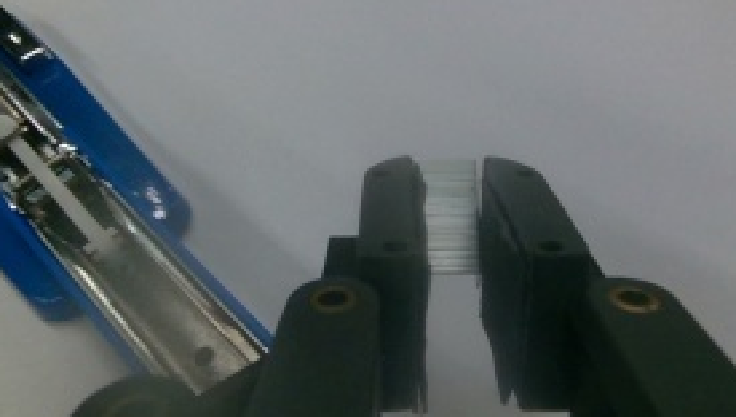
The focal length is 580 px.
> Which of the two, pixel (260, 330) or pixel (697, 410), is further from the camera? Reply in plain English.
Pixel (260, 330), it's more distant.
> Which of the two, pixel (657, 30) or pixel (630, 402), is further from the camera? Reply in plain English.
Pixel (657, 30), it's more distant.
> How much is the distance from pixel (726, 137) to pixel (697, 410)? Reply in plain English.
About 0.169 metres.
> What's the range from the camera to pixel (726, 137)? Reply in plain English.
About 0.188 metres from the camera.
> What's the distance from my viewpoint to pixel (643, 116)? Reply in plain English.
The camera is 0.194 metres from pixel (643, 116).
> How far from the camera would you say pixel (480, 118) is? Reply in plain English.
Maybe 0.197 metres.
